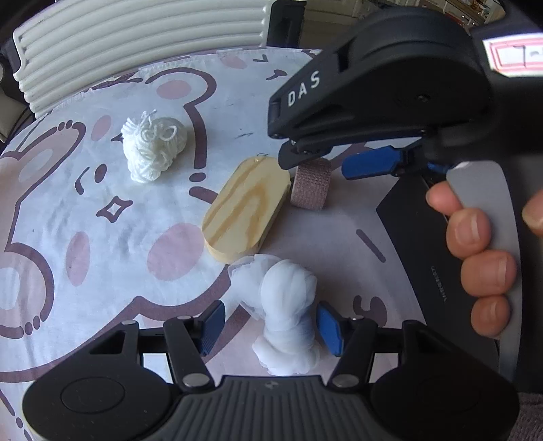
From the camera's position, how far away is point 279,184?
0.191 meters

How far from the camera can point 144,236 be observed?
18.7cm

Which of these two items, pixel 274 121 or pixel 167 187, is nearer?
pixel 274 121

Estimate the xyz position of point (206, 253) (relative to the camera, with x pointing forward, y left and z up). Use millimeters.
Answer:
(187, 48, -5)

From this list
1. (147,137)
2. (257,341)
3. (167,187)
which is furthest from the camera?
(167,187)

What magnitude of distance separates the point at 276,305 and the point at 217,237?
0.067 meters

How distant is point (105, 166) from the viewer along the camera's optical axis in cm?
21.1

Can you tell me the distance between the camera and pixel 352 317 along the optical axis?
0.585ft

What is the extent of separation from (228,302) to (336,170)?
0.158 m

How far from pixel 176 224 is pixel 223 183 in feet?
0.179

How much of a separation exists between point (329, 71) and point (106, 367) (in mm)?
109

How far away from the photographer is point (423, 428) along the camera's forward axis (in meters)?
0.037

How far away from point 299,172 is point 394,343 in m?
0.134

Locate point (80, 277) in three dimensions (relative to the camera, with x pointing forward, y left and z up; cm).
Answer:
(16.8, 15.9, -2.6)

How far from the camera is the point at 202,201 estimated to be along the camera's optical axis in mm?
204

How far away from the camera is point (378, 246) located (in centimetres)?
20.4

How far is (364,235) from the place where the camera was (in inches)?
8.09

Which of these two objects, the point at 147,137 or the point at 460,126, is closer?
the point at 460,126

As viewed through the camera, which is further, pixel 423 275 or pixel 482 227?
pixel 423 275

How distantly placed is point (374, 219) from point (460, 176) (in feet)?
0.468

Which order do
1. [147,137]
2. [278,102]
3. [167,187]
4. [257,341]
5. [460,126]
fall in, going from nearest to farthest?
[460,126], [278,102], [257,341], [147,137], [167,187]

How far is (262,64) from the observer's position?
0.302 metres

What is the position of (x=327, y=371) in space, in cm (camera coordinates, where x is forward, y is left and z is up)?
(16.2, -4.1, -8.9)
